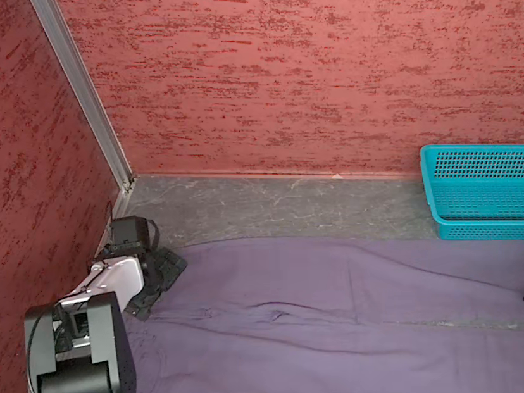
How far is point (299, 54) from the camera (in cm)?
98.3
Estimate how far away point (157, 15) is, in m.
0.92
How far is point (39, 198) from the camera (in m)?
0.91
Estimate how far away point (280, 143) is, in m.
1.18
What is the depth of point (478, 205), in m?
1.18
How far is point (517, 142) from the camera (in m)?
1.18
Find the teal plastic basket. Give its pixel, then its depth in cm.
(486, 192), 120.8 cm
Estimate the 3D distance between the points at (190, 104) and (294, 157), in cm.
29.6
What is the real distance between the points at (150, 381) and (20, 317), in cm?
26.6
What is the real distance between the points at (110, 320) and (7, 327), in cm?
46.3
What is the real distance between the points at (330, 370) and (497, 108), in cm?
72.2
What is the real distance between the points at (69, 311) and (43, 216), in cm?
49.6
